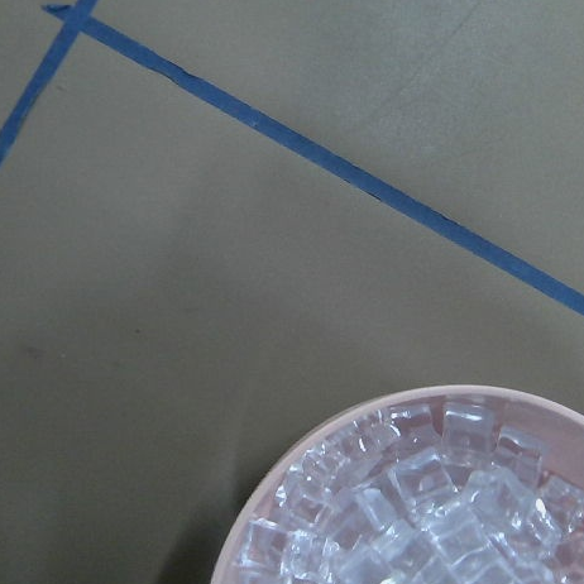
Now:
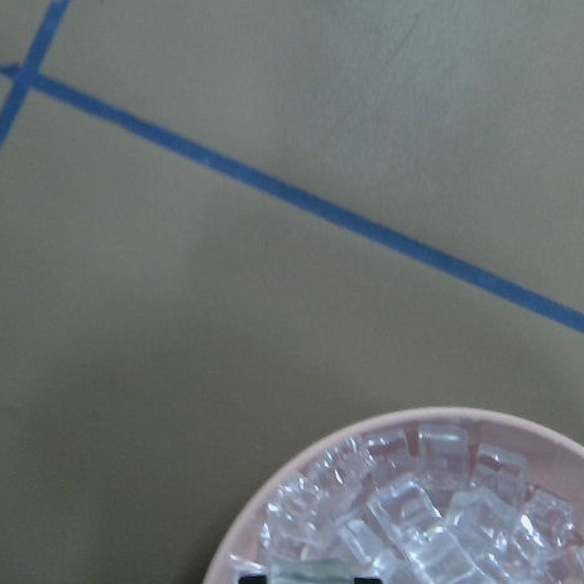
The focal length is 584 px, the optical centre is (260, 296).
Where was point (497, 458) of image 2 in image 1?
[517, 442]
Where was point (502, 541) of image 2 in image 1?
[517, 521]
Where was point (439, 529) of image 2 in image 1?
[457, 503]
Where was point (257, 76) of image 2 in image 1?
[312, 41]
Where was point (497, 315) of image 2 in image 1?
[525, 304]
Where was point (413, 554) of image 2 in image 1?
[428, 526]
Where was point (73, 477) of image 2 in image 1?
[91, 424]
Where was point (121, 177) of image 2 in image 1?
[166, 129]
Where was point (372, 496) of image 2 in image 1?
[391, 466]
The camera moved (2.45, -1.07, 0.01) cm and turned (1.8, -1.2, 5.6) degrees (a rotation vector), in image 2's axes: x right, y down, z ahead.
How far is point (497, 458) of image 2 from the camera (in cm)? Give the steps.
Match in image 1: (517, 442)
Lens distortion: small
With the camera's turn undone = (517, 442) rotated by (-1.8, 1.2, -5.6) degrees = (548, 436)
Shift in x = 548 - 497 = 51 px
Pixels from centre = 548 - 260 = 288 px
Depth = (focal length * move right - pixels from centre * move ahead) / shift = (584 * 2.45 - 288 * 0.01) / 51 = (1430.8 - 2.88) / 51 = 1427.92 / 51 = 28.0 cm
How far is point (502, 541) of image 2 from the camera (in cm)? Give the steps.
Match in image 1: (517, 521)
Lens distortion: small
With the camera's turn undone = (517, 521) rotated by (-1.8, 1.2, -5.6) degrees = (557, 517)
Shift in x = 557 - 502 = 55 px
Pixels from centre = 557 - 260 = 297 px
Depth = (focal length * move right - pixels from centre * move ahead) / shift = (584 * 2.45 - 297 * 0.01) / 55 = (1430.8 - 2.97) / 55 = 1427.83 / 55 = 26.0 cm
